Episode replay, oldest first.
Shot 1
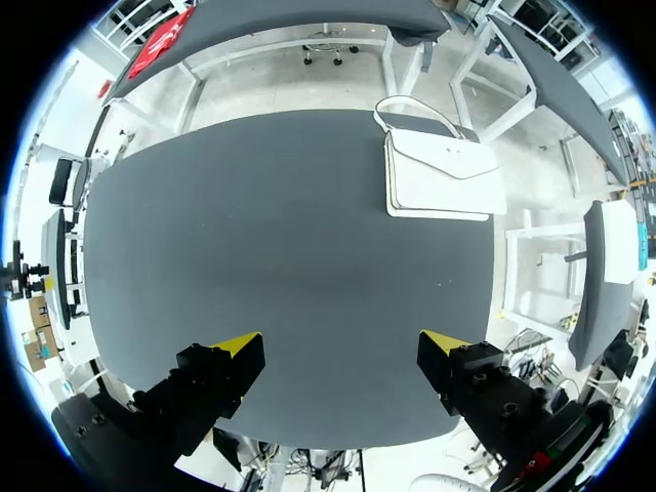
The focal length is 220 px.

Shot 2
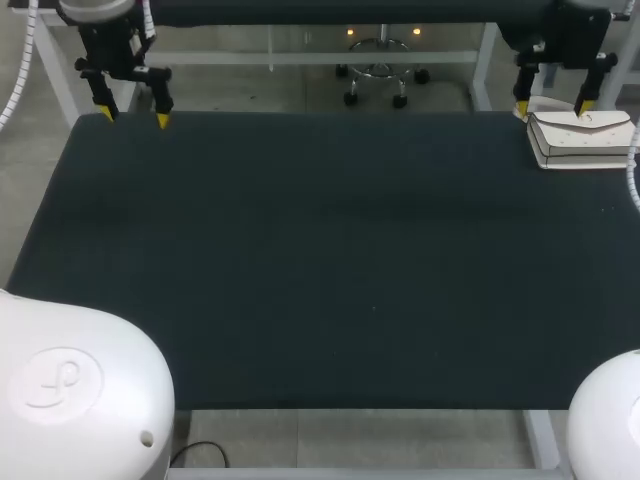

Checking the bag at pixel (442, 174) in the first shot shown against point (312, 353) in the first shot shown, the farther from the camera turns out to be point (312, 353) in the first shot shown.
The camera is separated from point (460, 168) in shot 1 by 26.4 cm.
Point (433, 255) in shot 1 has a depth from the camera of 33.3 cm.
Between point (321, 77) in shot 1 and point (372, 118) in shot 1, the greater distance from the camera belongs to point (321, 77) in shot 1.
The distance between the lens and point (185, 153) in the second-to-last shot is 33.1 cm.
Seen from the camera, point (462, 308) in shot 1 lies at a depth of 33.3 cm.
